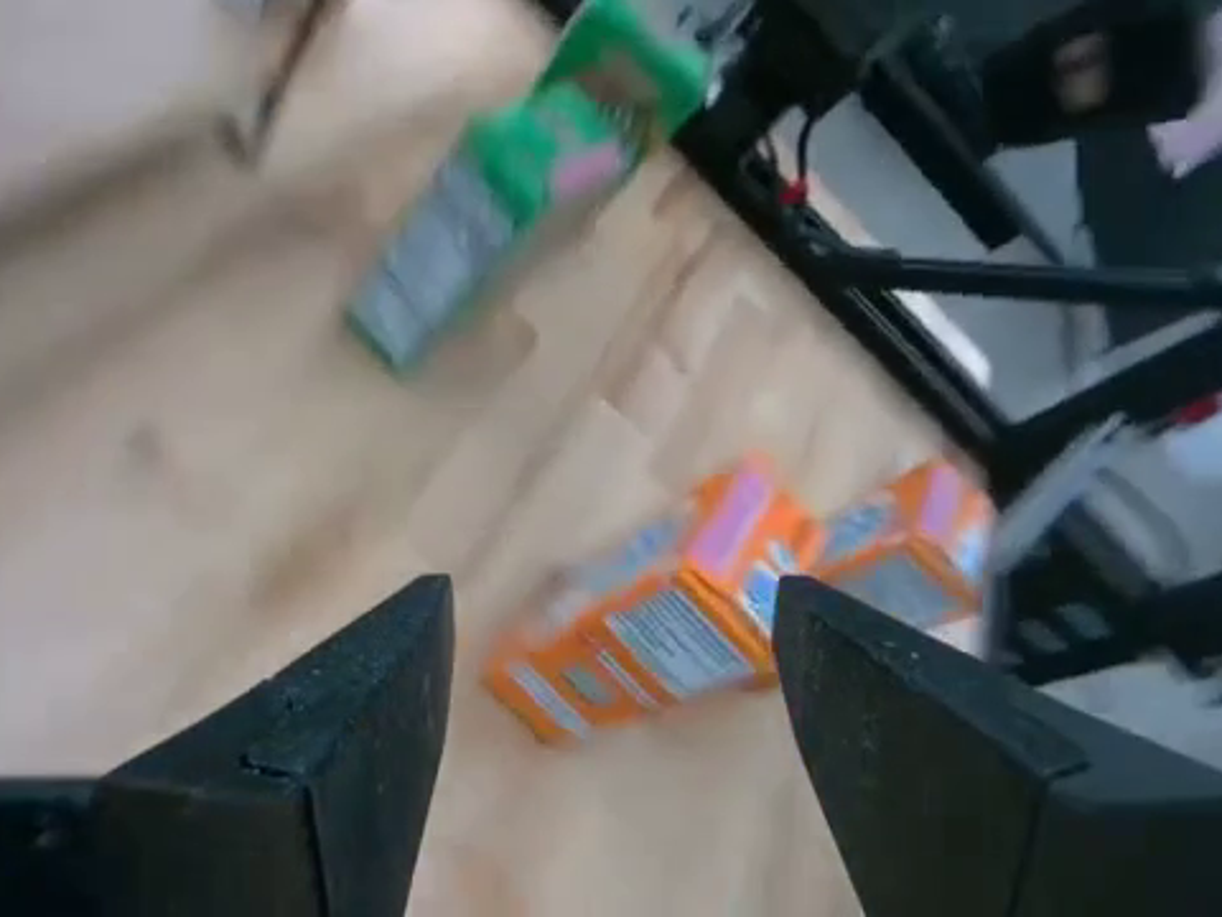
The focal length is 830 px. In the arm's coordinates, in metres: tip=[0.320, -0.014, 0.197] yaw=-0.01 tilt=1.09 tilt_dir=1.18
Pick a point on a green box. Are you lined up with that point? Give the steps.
Green box: pixel (538, 164)
Going straight down, the gripper lands at: (189, 849)
Error right in the image ≈ 0.034 m
Error up in the image ≈ 0.209 m
Image right, in the arm's axes = (cos(yaw), sin(yaw)) = (cos(-0.01), sin(-0.01)) = (1.000, -0.010)
Image up, in the arm's axes = (-sin(yaw), cos(yaw)) = (0.010, 1.000)
Move = error right × image right + error up × image up = 0.034 × (1.000, -0.010) + 0.209 × (0.010, 1.000) = (0.036, 0.209) m
Goal = tip + move = (0.320, -0.014) + (0.036, 0.209) = (0.356, 0.195) m
Distance to move = √(0.036² + 0.209²) = 0.212 m
Lined up (within 0.02 m)? 0.212 ≥ 0.02, so no
